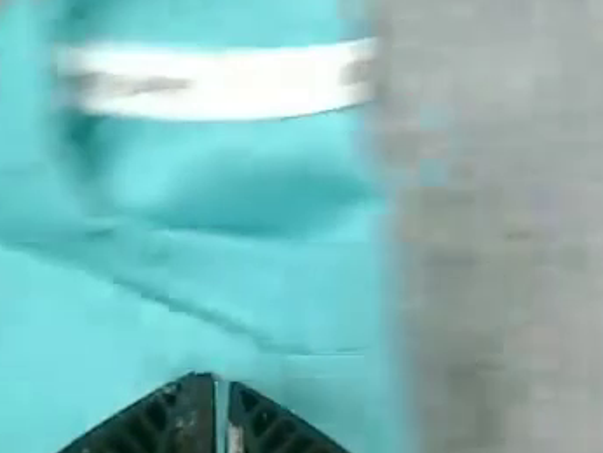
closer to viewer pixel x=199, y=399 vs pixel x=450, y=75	pixel x=199, y=399
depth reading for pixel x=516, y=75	20.2 cm
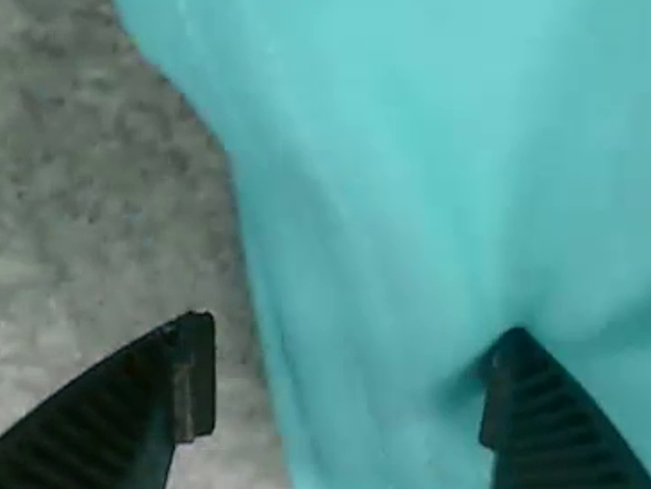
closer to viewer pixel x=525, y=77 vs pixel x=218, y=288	pixel x=525, y=77
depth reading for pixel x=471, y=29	11.4 cm
